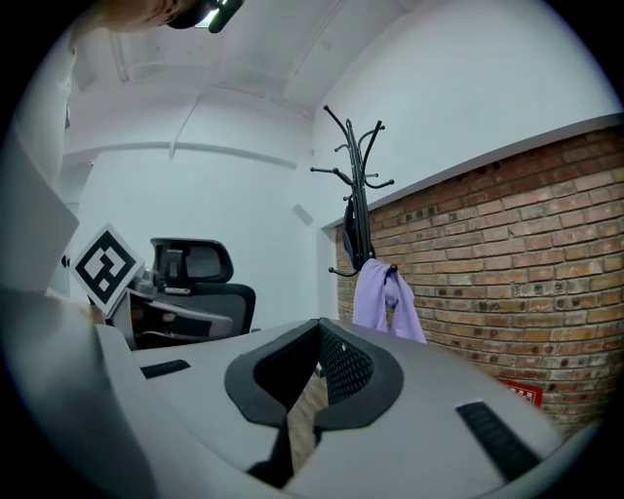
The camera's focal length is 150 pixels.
estimated depth of the spot at (368, 245) ... 482 mm.
estimated depth of the spot at (316, 268) ... 1270 mm.
estimated depth of the spot at (238, 274) ... 1064 mm.
estimated depth of the spot at (431, 273) ... 621 mm.
estimated depth of the spot at (331, 254) ... 1350 mm.
estimated depth of the spot at (287, 269) ... 1247 mm.
